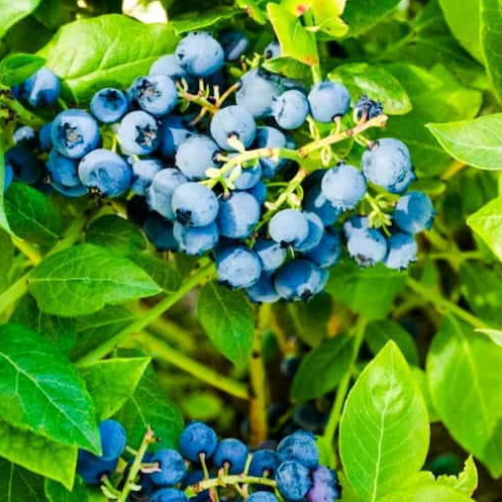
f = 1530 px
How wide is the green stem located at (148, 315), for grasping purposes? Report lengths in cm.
0.4
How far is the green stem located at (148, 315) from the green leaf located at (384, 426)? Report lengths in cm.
11.5
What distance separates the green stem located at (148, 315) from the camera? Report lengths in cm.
59.1
